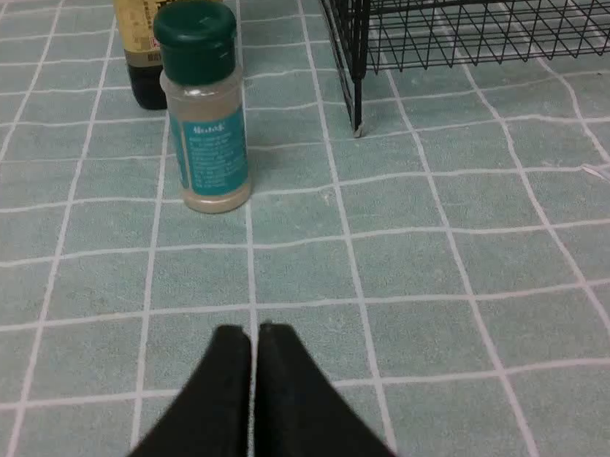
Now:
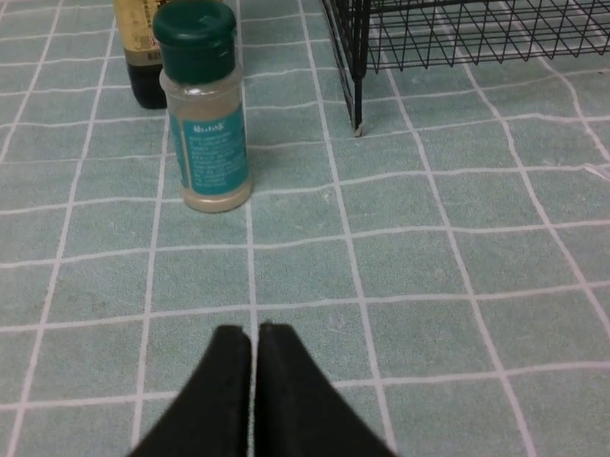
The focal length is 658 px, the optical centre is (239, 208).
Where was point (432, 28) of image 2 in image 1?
[431, 30]
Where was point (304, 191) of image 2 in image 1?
[303, 191]
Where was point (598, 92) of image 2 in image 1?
[597, 93]
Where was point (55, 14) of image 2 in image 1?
[55, 14]
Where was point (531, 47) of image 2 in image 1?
[530, 48]
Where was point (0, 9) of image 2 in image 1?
[0, 9]
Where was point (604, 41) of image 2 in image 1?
[603, 42]
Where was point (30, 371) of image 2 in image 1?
[29, 370]
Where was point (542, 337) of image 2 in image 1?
[541, 337]
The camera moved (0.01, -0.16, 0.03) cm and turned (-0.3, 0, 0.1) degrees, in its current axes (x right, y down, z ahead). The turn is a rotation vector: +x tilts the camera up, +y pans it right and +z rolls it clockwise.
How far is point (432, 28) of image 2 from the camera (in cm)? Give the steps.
Same point in image 1: (431, 30)
Lens distortion: small
With the camera's turn undone = (431, 30) rotated by (0.3, 0, -0.1) degrees = (431, 26)
Shift in y = 26 - 28 = -2 px, too small to triangulate
Depth ≈ 46.7 cm
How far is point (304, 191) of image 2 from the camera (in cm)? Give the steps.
Same point in image 1: (303, 191)
Lens distortion: small
With the camera's turn undone = (303, 191) rotated by (0.3, 0, -0.1) degrees = (303, 187)
Shift in y = 187 - 191 = -4 px, too small to triangulate
Depth ≈ 35.1 cm
